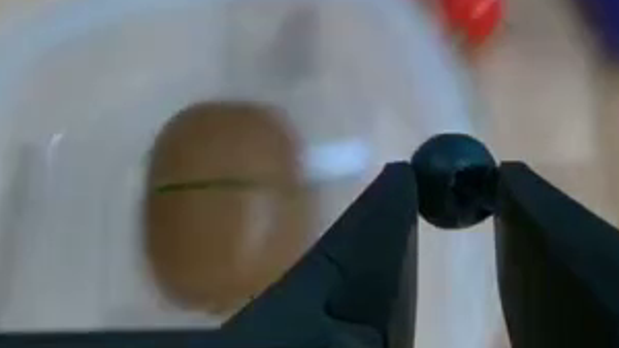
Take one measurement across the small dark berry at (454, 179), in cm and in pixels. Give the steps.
Physical size ≈ 1.7 cm
Opposite edges: (454, 134), (454, 227)
Apparent size = 227 - 134 = 93 px
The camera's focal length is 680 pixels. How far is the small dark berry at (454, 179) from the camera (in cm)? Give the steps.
Depth = focal length · physical size / apparent size = 680 · 1.7 / 93 = 12.4 cm
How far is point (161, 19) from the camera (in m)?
0.28
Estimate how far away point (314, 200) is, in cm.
24.1
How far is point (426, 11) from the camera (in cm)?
27.1
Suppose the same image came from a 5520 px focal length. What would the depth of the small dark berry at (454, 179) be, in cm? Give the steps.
Depth = focal length · physical size / apparent size = 5520 · 1.7 / 93 = 100.9 cm
